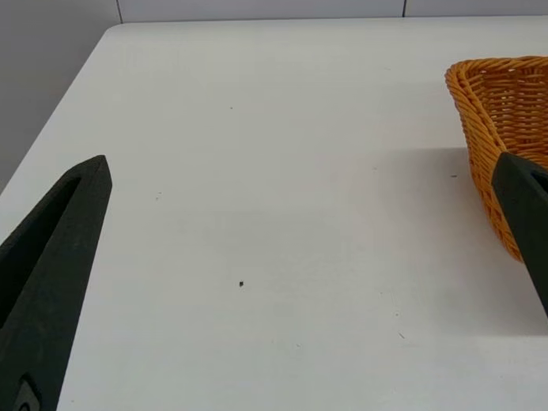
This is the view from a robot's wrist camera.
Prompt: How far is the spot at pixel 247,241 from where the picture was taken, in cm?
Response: Roughly 39.6cm.

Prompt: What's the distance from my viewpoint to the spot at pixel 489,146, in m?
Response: Roughly 0.342m.

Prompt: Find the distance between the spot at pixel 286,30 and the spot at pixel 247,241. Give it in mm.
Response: Roughly 376mm.

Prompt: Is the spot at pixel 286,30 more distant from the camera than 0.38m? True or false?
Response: True.

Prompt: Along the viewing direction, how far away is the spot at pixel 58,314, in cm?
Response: Roughly 8.7cm.

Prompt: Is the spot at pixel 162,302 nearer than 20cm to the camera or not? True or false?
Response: False.

